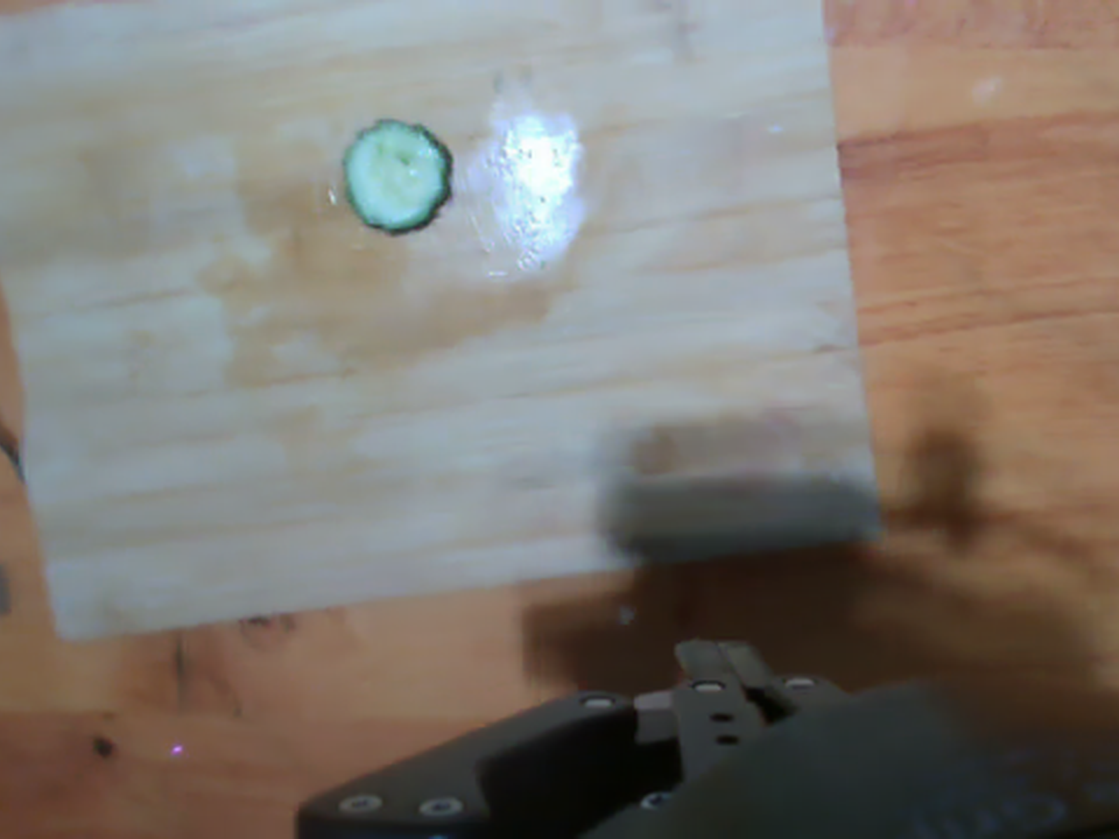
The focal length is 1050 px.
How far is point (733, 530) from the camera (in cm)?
41.4
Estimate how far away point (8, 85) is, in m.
0.405
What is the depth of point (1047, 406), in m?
0.412
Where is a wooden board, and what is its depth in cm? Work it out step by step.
Pixel: (343, 404)
Opposite edges: (14, 330), (842, 222)
Span in the image = √((842 - 14)² + (330 - 222)²) = 835 px
Actual span ≈ 32.3 cm
Depth = focal length × actual span / span in the image = 1050 × 32.3 / 835 = 40.6 cm
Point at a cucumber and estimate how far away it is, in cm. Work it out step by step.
Pixel: (399, 161)
Opposite edges: (364, 222), (427, 132)
Span in the image = √((427 - 364)² + (222 - 132)²) = 110 px
Actual span ≈ 4.0 cm
Depth = focal length × actual span / span in the image = 1050 × 4.0 / 110 = 38.2 cm
